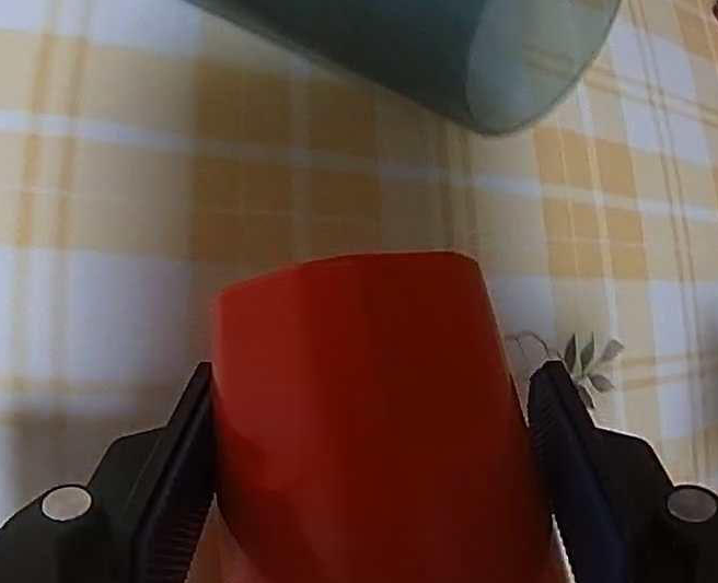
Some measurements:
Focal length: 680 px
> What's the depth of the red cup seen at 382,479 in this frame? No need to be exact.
Approximately 91 millimetres
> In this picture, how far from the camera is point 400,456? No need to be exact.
Approximately 92 millimetres
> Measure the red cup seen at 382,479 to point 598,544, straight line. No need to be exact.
Approximately 31 millimetres
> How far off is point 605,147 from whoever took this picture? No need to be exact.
Approximately 216 millimetres
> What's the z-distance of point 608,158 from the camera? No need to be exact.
Approximately 216 millimetres
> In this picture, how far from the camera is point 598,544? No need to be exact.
Approximately 83 millimetres
